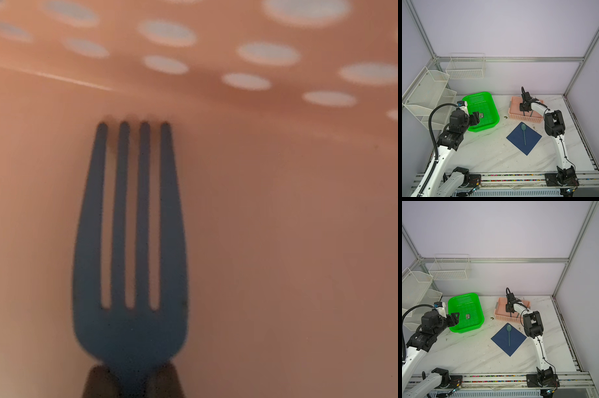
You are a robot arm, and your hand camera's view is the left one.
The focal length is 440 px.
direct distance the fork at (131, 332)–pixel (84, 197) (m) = 0.026
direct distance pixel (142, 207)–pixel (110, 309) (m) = 0.019
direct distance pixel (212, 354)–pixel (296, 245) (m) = 0.028
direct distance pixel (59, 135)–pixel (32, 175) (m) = 0.010
